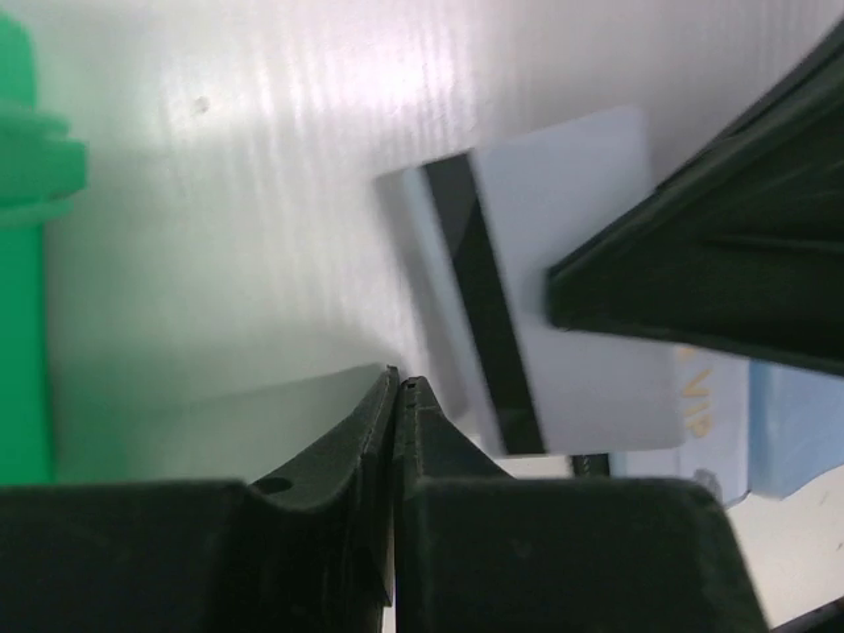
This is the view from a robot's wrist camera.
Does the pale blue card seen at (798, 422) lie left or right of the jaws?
right
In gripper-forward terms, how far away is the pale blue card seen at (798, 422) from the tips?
13 millimetres
